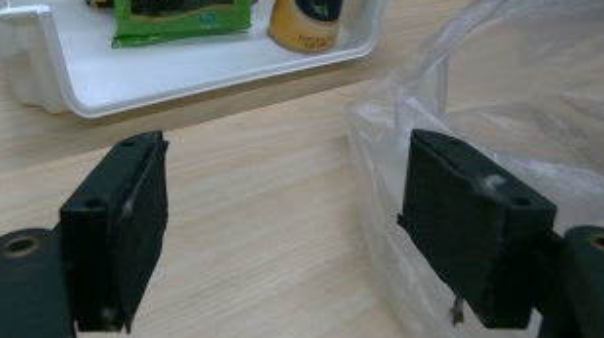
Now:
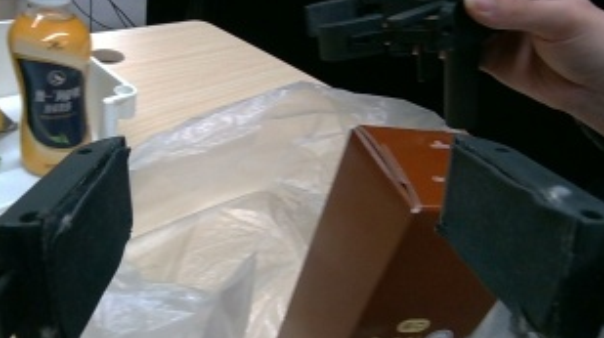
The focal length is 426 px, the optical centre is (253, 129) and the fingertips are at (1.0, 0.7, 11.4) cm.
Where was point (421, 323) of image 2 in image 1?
out of view
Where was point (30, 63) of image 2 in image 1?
out of view
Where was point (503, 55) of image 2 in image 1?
out of view
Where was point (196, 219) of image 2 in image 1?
[456, 119]
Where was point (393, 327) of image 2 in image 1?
out of view
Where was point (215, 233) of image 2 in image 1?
[479, 137]
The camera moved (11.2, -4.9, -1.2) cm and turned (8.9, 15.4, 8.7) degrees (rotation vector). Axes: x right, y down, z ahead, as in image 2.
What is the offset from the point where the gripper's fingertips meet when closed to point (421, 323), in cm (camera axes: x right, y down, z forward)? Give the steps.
In image 1: out of view, so can't triangulate
Estimated depth: about 15.6 cm
Right of the camera = (x - centre x) * depth / focal length = (421 - 253) * 15.6 / 426 = 6.2 cm
Down from the camera = (y - centre y) * depth / focal length = (323 - 129) * 15.6 / 426 = 7.1 cm
Offset = (right, down, depth) - fingertips = (6.2, 7.1, 15.6) - (1.0, 0.7, 11.4) = (5.2, 6.4, 4.2) cm
Would closing now pinch that exact spot? no
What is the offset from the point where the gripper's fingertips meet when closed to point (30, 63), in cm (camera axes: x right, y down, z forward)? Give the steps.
In image 1: out of view, so can't triangulate
Estimated depth: about 31.1 cm
Right of the camera: about -16.5 cm
Down from the camera: about -4.9 cm
Offset = (right, down, depth) - fingertips = (-16.5, -4.9, 31.1) - (1.0, 0.7, 11.4) = (-17.5, -5.6, 19.7) cm
Would closing now pinch that exact spot? no
